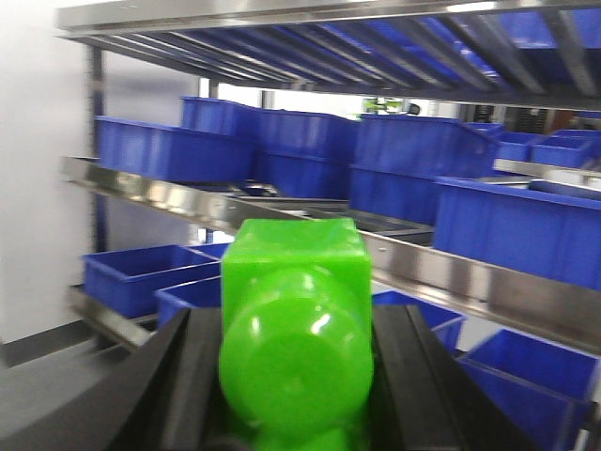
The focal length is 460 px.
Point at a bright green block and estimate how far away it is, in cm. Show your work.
Pixel: (293, 329)
Edge pixels: (223, 334), (372, 334)
Size in pixels = 372 - 223 = 149 px
Physical size ≈ 3.0 cm
Distance from the camera = focal length * physical size / size in pixels = 460 * 3.0 / 149 = 9.3 cm
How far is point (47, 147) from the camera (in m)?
1.960
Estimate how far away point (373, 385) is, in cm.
9.5
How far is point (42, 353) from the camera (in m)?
2.168
